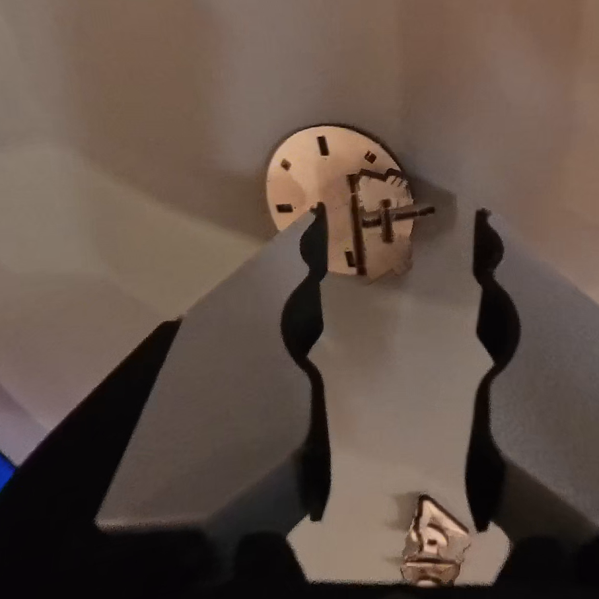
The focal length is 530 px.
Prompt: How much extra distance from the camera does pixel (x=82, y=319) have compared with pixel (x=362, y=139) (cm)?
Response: about 12.1 cm

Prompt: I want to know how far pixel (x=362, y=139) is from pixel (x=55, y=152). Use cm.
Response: about 13.3 cm

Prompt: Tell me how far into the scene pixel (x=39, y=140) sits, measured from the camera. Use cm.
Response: about 23.3 cm

